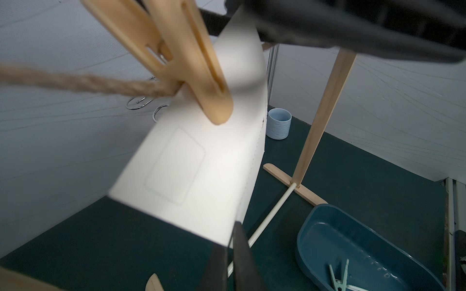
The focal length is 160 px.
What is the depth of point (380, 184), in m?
0.52
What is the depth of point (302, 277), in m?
0.35
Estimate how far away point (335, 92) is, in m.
0.31
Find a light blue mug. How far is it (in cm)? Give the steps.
Location: (279, 116)
Edge pixels: (276, 139), (280, 108)
Apparent span = sqrt((280 - 276)**2 + (139 - 108)**2) = 31 px
Physical span ~ 12.5 cm
Depth = focal length * physical span / apparent span = 160 * 12.5 / 31 = 64.5 cm
